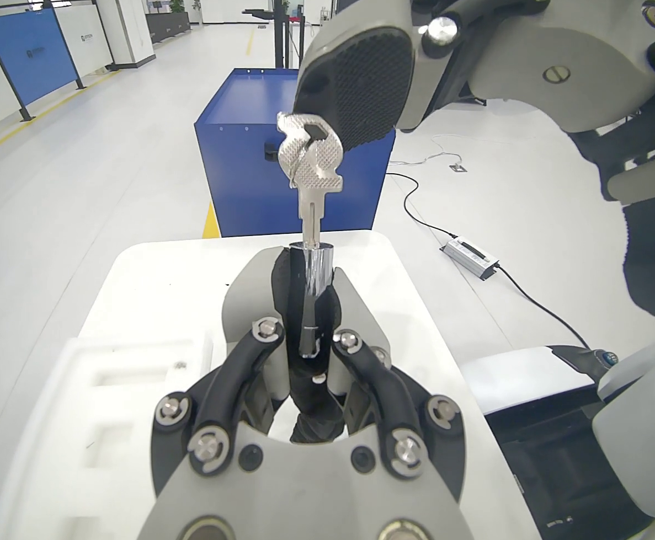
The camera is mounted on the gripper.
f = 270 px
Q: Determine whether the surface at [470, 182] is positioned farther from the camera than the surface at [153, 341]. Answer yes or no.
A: yes
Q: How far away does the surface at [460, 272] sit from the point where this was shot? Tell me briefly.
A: Roughly 1.49 m.
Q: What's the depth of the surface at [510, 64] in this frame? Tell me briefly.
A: Its depth is about 0.09 m.
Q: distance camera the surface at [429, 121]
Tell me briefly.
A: Depth: 3.41 m.
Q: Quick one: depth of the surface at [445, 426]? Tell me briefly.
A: Its depth is about 0.07 m.
